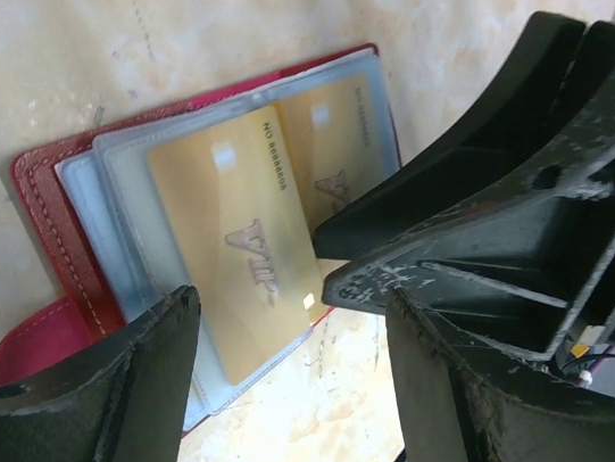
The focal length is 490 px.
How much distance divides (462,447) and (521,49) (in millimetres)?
149

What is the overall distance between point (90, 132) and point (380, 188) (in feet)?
0.341

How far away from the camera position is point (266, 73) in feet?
0.610

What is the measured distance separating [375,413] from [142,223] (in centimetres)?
16.6

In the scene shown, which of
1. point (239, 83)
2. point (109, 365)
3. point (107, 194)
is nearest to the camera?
point (109, 365)

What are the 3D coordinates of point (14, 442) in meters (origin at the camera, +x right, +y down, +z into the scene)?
(-0.031, 0.022, 0.050)

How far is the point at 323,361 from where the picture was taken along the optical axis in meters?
0.221

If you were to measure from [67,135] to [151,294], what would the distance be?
5.3 centimetres

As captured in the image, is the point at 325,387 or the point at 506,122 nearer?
the point at 506,122

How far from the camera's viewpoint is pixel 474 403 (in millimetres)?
79

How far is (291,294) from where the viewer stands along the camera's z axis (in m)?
0.188

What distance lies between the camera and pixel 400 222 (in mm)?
192

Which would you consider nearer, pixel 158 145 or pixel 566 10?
pixel 158 145

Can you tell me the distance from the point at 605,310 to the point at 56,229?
174 mm

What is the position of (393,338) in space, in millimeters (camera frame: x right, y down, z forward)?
(24, 30, 138)

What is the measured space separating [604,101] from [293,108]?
3.93 inches

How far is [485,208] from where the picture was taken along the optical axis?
0.153 m

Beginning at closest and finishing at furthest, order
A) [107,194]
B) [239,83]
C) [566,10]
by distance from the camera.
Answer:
[107,194], [239,83], [566,10]

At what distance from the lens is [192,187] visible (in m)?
0.155

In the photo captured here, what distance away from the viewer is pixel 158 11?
0.507 feet

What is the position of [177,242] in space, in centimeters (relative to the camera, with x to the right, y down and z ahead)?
(-4.1, 0.4, 15.4)

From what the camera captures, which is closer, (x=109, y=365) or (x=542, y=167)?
(x=109, y=365)

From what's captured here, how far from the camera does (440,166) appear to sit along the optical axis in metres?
0.183
